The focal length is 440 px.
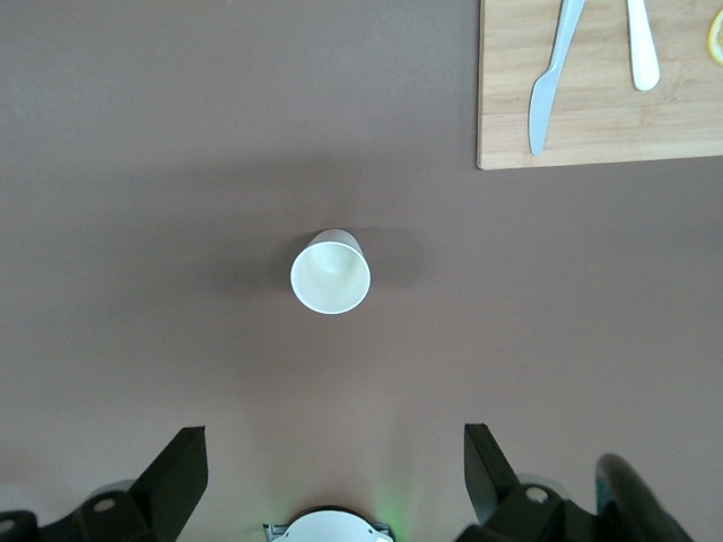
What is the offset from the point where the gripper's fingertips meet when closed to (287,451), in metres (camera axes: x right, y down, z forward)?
(-0.095, 0.187, 0.438)

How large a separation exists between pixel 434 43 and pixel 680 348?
477mm

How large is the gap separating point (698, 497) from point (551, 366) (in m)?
0.341

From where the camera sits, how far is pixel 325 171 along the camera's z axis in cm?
46.5

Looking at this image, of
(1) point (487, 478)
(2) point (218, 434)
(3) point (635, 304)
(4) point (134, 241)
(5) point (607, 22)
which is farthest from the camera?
(2) point (218, 434)

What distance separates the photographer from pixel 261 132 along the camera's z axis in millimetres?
450

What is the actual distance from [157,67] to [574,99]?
0.413m

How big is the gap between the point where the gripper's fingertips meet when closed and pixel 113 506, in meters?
0.078

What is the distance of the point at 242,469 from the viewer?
0.613 metres

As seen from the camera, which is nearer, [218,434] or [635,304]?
[635,304]

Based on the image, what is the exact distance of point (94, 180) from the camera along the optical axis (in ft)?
1.529

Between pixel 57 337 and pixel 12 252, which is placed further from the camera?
pixel 57 337

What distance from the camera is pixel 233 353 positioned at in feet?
1.791

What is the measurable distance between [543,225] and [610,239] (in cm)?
8.1

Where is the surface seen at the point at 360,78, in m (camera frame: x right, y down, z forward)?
(-0.003, -0.193, 0.432)

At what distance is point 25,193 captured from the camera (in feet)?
1.544

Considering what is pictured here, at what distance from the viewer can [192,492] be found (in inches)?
5.41

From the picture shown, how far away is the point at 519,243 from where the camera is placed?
1.626ft

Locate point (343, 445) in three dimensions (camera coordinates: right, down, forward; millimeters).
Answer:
(-28, 238, 600)

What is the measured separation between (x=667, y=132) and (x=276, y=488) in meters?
0.657

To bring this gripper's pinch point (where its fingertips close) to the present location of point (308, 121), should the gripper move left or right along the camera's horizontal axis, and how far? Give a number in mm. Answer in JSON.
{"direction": "left", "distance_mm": 46}

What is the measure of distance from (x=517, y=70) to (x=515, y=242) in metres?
0.179

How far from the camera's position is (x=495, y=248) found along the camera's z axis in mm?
498

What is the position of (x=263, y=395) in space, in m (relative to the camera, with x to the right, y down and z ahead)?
(-0.130, 0.160, 0.568)

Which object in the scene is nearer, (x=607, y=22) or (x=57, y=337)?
(x=607, y=22)

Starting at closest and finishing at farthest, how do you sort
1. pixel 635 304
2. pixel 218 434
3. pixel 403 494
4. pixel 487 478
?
pixel 487 478, pixel 635 304, pixel 218 434, pixel 403 494

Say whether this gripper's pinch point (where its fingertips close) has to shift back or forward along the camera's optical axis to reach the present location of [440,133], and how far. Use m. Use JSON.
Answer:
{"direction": "forward", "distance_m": 0.288}
